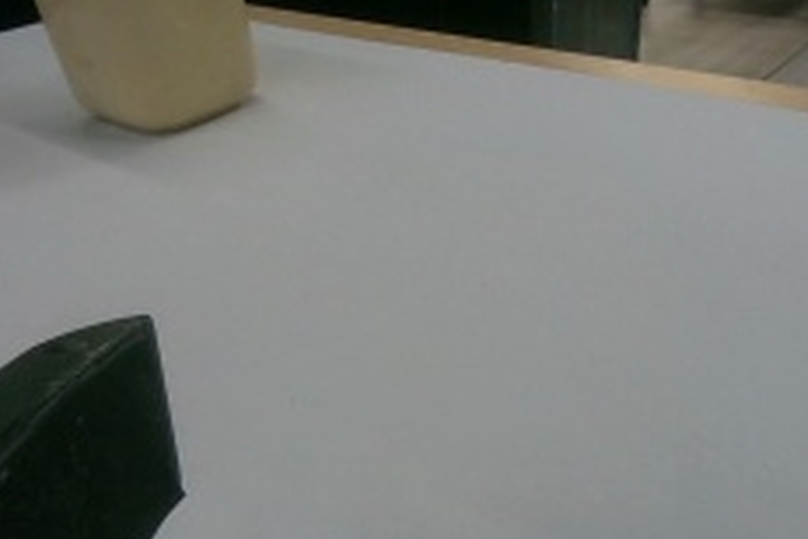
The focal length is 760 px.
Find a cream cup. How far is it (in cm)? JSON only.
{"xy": [138, 29], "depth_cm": 36.8}
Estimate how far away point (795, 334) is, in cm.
24.2
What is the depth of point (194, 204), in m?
0.340
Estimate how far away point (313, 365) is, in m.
0.242
